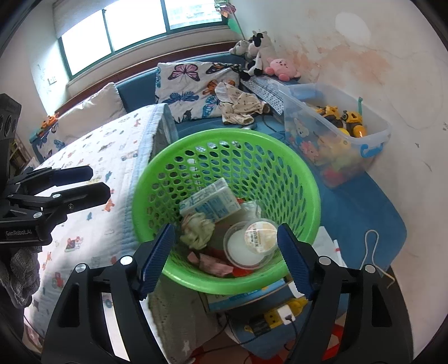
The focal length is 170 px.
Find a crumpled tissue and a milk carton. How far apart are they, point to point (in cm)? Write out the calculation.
Crumpled tissue: at (197, 231), depth ≈ 30.5 cm
Milk carton: at (210, 203), depth ≈ 32.5 cm
Difference in the image plane ≈ 5.5 cm
Depth difference = 32.5 − 30.5 = 2.0 cm
Total distance = √(difference in the image plane² + depth difference²) = √(5.5² + 2.0²) = 5.9 cm
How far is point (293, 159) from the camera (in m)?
0.27
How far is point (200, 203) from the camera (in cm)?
32.0
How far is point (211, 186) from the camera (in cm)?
34.2
